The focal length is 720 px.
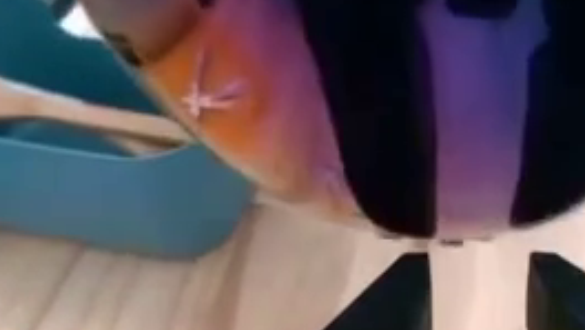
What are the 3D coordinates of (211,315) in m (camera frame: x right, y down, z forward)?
(-0.054, 0.106, 0.522)

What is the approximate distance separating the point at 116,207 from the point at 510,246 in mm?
287

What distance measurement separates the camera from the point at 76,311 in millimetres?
541

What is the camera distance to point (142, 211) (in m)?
0.515

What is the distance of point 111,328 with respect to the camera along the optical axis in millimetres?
524

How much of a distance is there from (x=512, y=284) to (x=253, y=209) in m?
0.217

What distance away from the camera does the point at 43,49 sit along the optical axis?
2.234 feet

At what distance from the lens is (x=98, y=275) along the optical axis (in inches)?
22.19

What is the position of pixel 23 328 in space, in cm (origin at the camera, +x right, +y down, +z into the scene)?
(-18.3, 11.4, 53.6)

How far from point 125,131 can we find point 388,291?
513 mm

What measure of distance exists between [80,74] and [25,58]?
4.6 cm

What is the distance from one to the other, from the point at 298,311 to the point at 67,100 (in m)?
0.245

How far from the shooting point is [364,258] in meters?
0.542

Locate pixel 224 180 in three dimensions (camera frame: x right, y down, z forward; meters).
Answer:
(-0.046, 0.011, 0.533)

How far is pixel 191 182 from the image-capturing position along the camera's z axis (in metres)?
0.502

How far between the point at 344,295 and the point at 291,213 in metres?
0.097

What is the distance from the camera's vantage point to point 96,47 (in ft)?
2.208

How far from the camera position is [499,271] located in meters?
0.514
